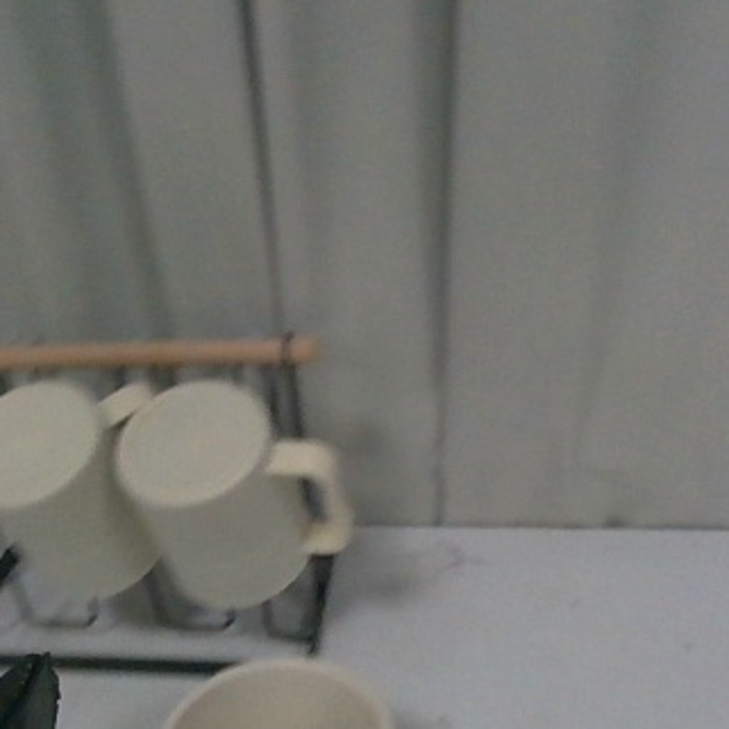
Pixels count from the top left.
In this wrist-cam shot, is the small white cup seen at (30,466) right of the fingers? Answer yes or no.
no
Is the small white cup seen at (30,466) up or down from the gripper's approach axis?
down
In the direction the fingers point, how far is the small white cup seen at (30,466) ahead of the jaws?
289mm
